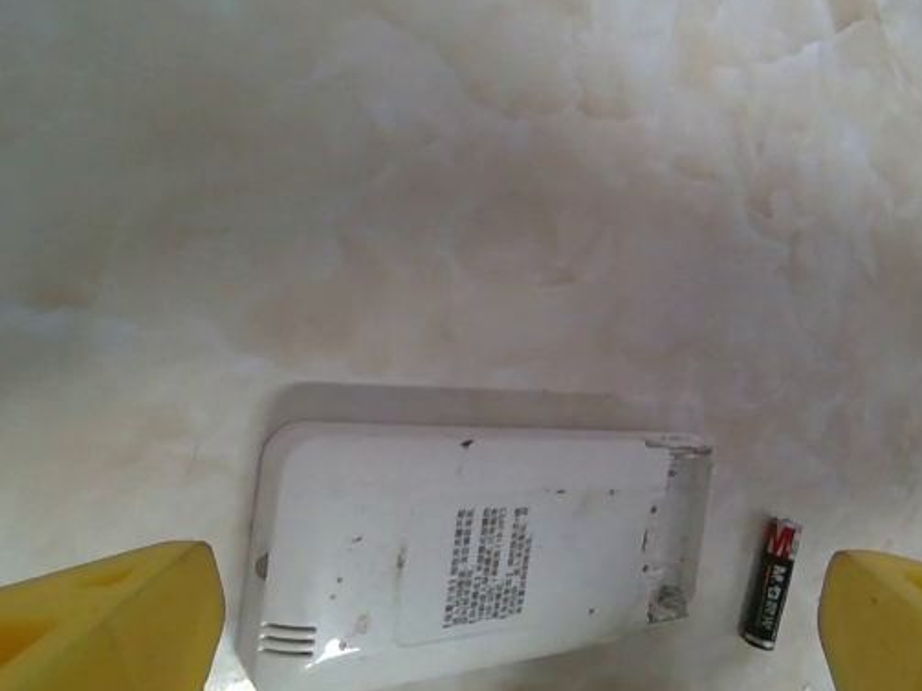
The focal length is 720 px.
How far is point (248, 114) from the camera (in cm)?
13.8
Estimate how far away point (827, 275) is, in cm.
25.7
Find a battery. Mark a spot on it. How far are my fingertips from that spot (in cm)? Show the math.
Where the fingertips would meet: at (521, 582), depth ≈ 9.4 cm
Battery: at (781, 537), depth ≈ 24.0 cm
Ahead = object depth - fingertip depth = 24.0 - 9.4 = 14.6 cm
Right of the fingertips ≈ 8.8 cm
Down from the fingertips ≈ 3.9 cm
Distance = √(ahead² + right² + down²) = √(14.6² + 8.8² + 3.9²) = 17.5 cm
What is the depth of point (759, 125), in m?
0.229
